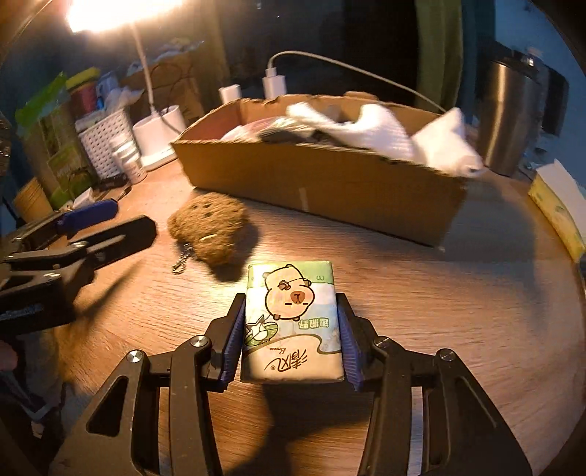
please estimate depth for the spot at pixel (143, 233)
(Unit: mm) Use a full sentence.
The z-distance from the camera to the spot at pixel (143, 233) is 104 mm.

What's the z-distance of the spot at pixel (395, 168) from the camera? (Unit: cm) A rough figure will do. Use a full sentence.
The distance between the lens and the spot at pixel (395, 168) is 11 cm.

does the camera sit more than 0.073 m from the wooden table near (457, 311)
Yes.

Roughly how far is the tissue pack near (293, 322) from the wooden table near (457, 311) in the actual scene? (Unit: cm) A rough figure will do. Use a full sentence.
The vector from the tissue pack near (293, 322) to the wooden table near (457, 311) has a length of 11 cm.

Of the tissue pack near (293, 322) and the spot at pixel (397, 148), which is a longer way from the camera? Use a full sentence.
When the tissue pack near (293, 322) and the spot at pixel (397, 148) are compared by camera distance, the farther is the spot at pixel (397, 148).

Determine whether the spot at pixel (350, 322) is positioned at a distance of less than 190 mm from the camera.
Yes.

